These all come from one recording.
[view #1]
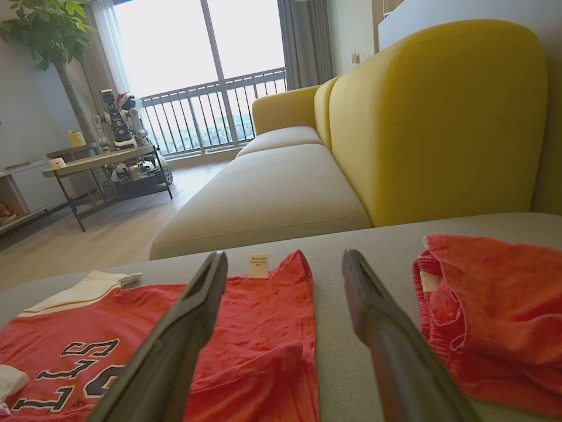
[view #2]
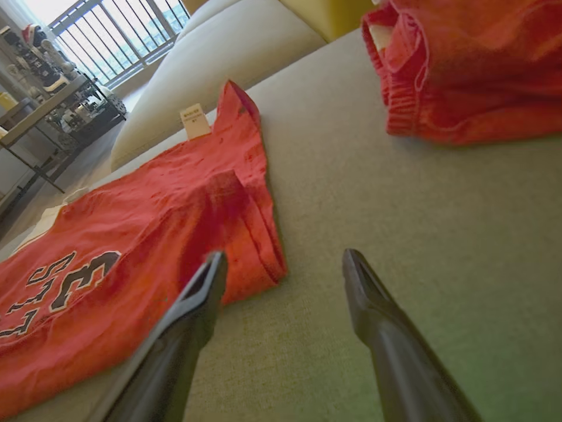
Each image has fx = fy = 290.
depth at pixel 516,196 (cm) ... 14
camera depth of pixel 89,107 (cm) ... 278
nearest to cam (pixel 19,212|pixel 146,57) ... pixel 19,212
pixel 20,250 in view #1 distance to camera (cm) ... 194
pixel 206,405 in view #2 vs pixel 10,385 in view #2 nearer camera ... pixel 206,405 in view #2
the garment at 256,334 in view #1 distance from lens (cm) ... 28
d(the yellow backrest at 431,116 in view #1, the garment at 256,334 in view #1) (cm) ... 51
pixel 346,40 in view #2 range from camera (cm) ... 36
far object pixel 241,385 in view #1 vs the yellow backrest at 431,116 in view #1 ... yellow backrest at 431,116 in view #1
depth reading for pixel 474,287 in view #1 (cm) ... 23
